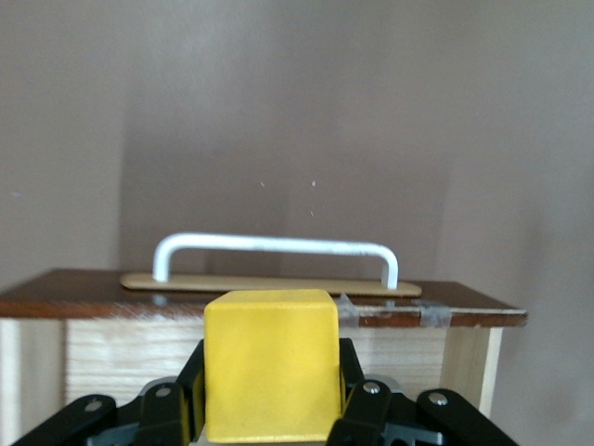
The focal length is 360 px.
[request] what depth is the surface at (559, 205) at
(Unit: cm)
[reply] around 43.9cm
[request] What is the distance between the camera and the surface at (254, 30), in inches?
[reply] around 13.7in
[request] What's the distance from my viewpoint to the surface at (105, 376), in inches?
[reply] around 10.3in
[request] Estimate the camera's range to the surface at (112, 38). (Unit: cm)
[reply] around 33.0cm
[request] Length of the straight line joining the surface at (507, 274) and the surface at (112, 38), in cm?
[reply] around 50.4cm
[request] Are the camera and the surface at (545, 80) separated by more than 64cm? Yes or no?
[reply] no
